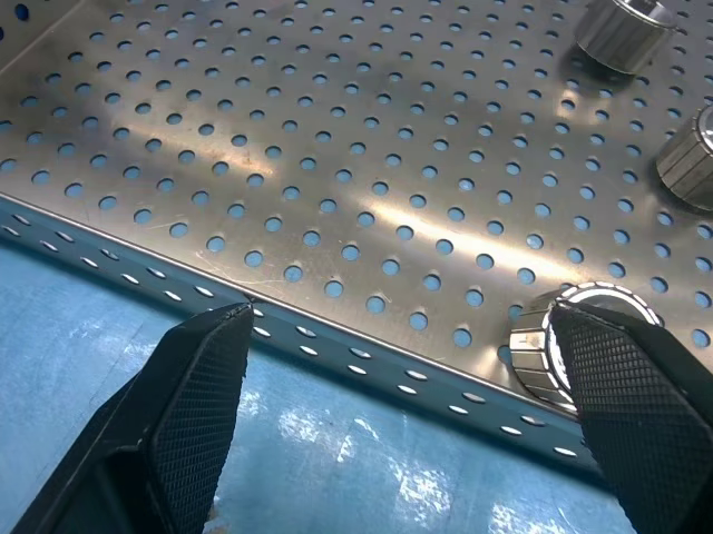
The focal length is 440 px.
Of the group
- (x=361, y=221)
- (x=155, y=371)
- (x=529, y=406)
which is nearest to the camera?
(x=155, y=371)

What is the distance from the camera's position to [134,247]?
15.0 centimetres

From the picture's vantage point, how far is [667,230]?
0.172 metres

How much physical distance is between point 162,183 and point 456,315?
0.392 feet

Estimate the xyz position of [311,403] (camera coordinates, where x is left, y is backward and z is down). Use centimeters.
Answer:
(1.4, -16.0, 5.0)

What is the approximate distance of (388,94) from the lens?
0.194 m

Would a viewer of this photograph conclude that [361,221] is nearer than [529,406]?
No

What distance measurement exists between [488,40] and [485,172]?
8.4 centimetres

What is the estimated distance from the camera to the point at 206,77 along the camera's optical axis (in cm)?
19.3

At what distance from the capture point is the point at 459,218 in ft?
0.553

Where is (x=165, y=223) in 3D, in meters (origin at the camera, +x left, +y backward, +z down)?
(0.066, -0.158, -0.016)

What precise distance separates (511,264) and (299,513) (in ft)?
0.369

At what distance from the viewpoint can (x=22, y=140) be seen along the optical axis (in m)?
0.172

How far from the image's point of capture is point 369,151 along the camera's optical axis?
0.587 ft

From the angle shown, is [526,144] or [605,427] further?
[526,144]

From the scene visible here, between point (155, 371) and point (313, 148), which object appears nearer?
point (155, 371)

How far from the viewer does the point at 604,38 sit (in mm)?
198

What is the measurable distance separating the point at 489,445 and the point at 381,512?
45 mm

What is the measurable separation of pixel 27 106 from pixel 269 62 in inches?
4.04

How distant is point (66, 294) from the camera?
172mm

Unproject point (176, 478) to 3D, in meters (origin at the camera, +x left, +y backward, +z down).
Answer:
(0.025, -0.064, 0.031)

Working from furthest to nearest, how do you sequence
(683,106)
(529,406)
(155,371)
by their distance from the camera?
(683,106) → (529,406) → (155,371)

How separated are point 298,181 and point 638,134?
0.501 feet
